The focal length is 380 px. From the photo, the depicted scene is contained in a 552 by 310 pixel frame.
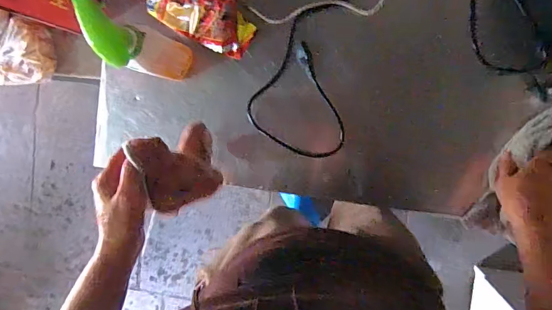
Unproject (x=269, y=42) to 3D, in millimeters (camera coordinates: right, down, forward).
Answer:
(-12, -190, 626)

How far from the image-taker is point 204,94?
661 mm

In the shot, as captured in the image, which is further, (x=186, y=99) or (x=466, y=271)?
(x=466, y=271)

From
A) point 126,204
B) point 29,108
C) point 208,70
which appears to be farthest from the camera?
point 29,108

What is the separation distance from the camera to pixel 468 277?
1.354 meters

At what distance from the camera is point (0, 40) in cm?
87.5

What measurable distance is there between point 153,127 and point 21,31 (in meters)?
0.430

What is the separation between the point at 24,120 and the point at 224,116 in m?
1.240

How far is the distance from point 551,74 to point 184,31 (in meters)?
0.588

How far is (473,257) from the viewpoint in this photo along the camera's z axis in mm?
1345

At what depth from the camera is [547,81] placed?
0.567 metres

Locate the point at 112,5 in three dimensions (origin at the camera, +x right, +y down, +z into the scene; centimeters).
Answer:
(-30.3, -27.8, 68.6)

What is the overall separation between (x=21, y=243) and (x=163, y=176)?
4.691ft

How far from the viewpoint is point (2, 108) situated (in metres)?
1.529

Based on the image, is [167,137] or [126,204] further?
[167,137]

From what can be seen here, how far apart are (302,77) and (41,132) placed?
52.55 inches

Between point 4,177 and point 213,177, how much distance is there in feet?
4.775

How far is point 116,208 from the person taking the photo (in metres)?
0.398

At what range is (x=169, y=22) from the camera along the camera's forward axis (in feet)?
2.099

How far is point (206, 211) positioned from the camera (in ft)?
4.862

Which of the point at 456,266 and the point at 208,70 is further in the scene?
the point at 456,266

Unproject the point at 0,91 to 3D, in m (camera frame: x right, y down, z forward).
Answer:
(-1.110, -0.257, 1.518)

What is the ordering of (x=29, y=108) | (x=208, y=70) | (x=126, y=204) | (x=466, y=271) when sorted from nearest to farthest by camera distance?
(x=126, y=204) → (x=208, y=70) → (x=466, y=271) → (x=29, y=108)
